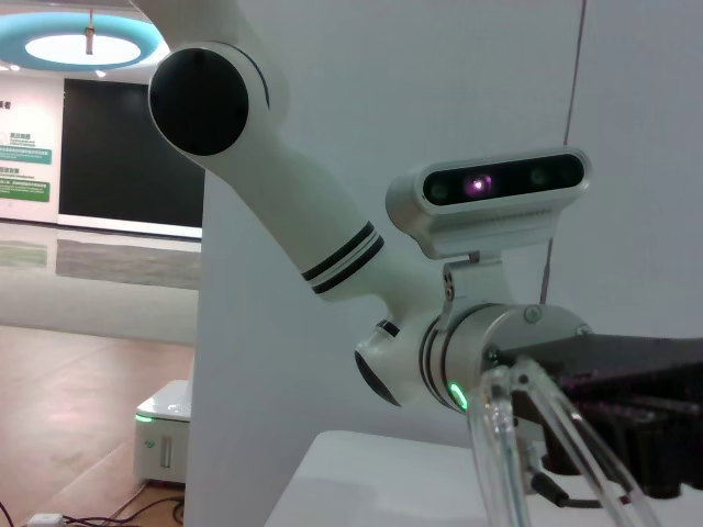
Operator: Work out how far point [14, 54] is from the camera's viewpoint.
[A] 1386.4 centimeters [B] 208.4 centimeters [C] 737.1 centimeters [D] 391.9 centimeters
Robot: D
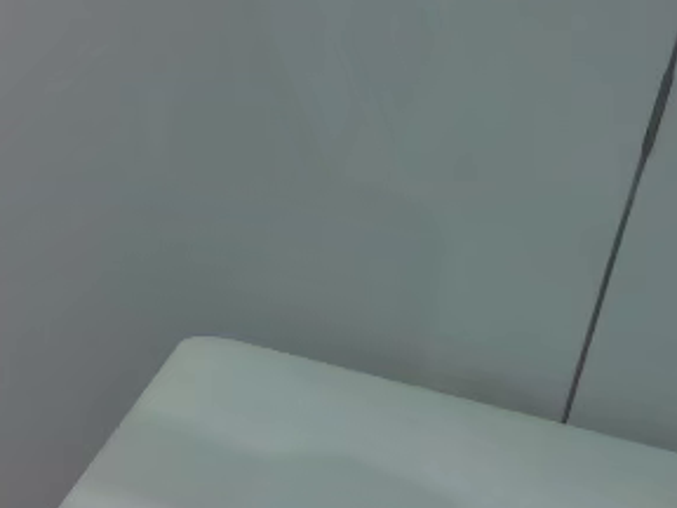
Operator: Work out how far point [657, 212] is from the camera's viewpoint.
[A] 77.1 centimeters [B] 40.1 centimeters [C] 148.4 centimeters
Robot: A
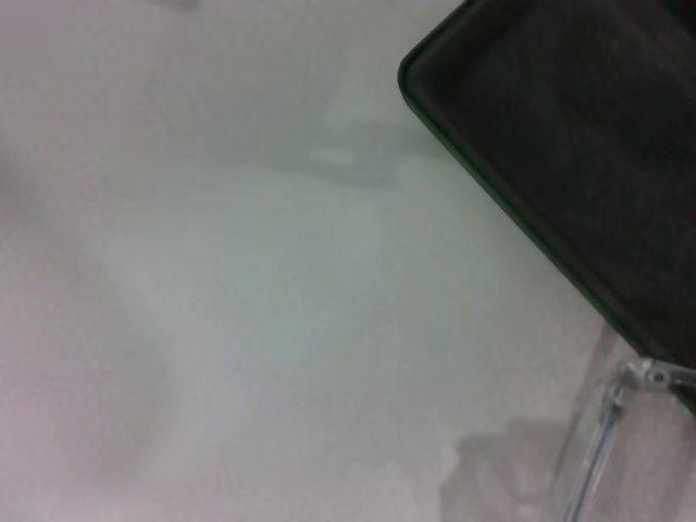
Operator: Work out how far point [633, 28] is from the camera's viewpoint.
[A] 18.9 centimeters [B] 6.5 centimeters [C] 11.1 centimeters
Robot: A
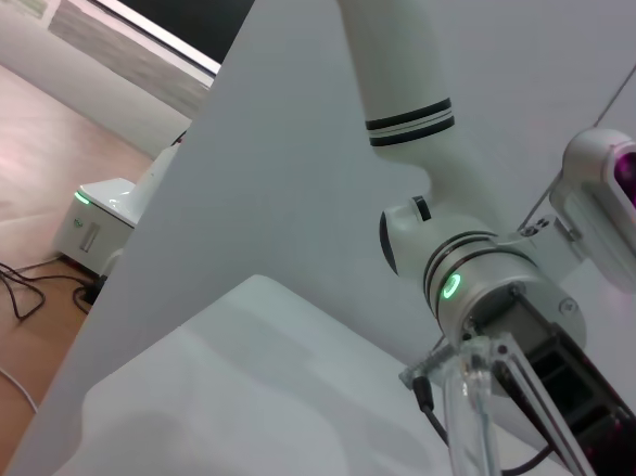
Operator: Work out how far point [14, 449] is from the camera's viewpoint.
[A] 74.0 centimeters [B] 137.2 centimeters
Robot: B
